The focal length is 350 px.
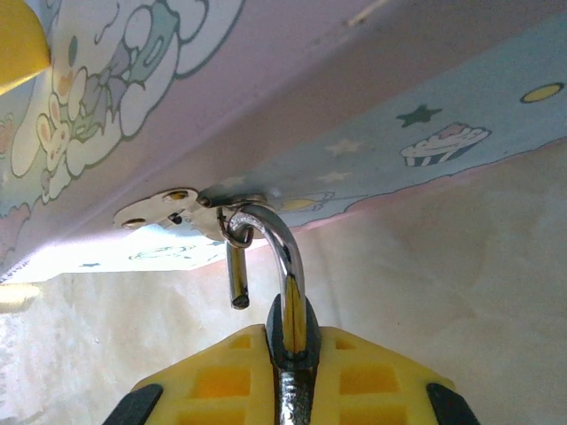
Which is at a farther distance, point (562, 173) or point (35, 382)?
point (35, 382)

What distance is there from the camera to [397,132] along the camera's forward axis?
6.2 cm

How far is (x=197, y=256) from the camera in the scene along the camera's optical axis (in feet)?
0.429

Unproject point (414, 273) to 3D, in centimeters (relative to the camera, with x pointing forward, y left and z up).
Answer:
(10.0, -3.8, -1.6)

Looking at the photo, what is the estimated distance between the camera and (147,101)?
0.199 feet

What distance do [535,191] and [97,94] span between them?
10.3cm

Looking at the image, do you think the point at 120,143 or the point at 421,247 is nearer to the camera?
the point at 120,143

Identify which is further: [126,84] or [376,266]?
[376,266]

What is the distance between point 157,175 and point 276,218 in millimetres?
27

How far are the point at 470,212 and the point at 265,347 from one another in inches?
2.51

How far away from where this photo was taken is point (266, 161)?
0.209 feet

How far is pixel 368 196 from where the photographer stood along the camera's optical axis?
0.318 feet

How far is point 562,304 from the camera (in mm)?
79

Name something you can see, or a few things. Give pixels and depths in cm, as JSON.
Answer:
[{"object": "padlock", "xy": [290, 338], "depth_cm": 7.5}]

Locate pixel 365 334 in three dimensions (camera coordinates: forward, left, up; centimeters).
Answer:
(10.8, -2.5, -3.7)

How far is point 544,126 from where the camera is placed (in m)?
0.070

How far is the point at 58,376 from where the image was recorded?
0.831ft

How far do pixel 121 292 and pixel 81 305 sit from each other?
0.058 meters
